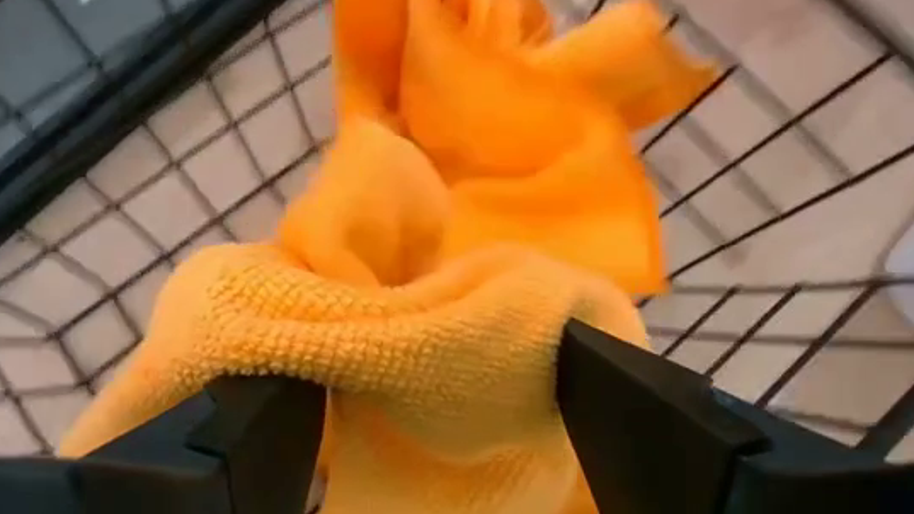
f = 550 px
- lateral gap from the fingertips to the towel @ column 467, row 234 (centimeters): right by 2
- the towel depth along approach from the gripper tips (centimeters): 11
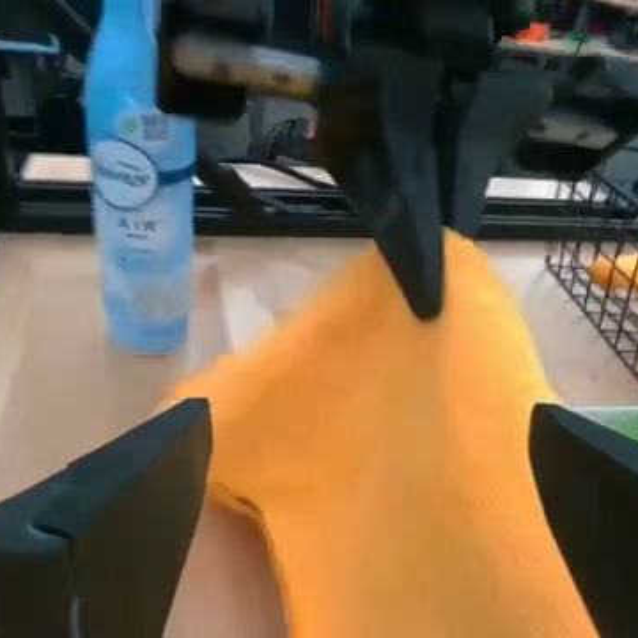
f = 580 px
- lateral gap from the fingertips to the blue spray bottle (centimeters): left by 11
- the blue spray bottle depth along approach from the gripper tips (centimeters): 22
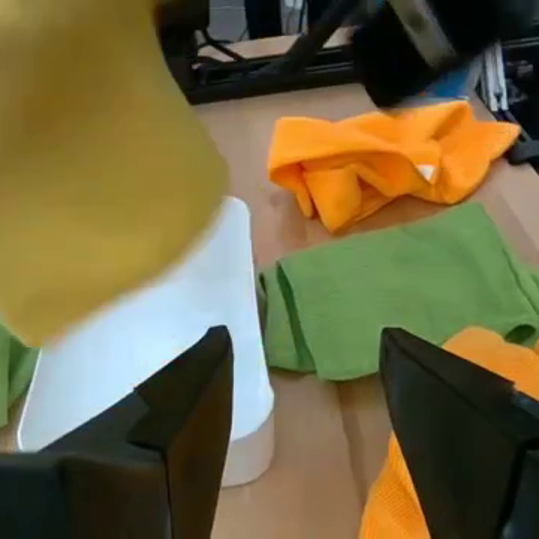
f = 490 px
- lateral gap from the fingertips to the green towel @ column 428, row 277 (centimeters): right by 12
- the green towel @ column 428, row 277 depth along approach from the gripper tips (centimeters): 27
